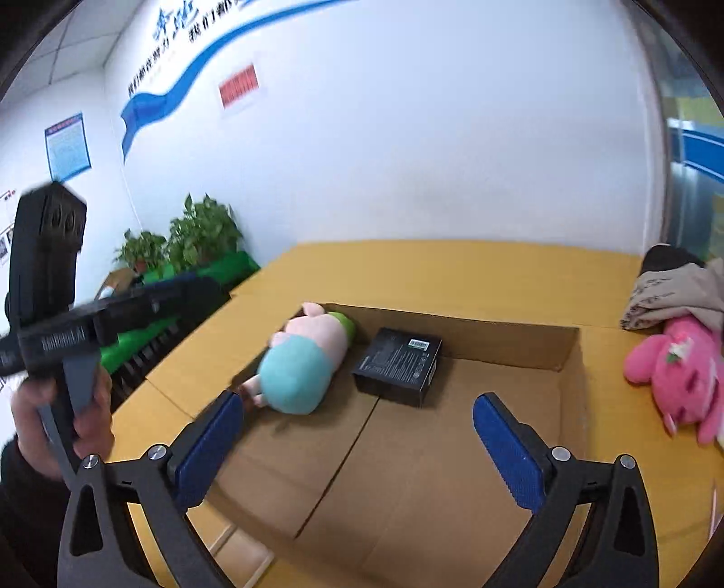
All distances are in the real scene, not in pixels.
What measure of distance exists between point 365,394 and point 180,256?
126.3 cm

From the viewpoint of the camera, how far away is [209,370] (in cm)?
51.9

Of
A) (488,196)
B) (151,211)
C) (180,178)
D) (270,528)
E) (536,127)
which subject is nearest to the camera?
(270,528)

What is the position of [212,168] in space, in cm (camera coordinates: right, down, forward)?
(-73.1, -70.6, 110.7)

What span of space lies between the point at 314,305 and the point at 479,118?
0.62 m

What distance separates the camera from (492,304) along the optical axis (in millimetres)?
504

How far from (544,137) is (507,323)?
538 millimetres

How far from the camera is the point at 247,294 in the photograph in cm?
78.5

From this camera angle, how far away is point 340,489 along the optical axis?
0.28 m

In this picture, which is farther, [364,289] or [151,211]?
[151,211]

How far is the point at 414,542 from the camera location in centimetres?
20.9

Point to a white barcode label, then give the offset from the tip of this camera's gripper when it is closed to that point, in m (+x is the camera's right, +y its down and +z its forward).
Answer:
(418, 344), offset (0.081, 0.010, 0.265)

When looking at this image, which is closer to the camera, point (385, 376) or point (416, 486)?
point (416, 486)

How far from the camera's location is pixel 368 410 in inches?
14.58

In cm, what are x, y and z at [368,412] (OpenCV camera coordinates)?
(0.9, 13.8, 36.9)

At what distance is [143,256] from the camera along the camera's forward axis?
1696 mm

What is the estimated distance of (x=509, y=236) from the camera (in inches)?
28.08

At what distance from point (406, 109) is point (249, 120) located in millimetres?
664
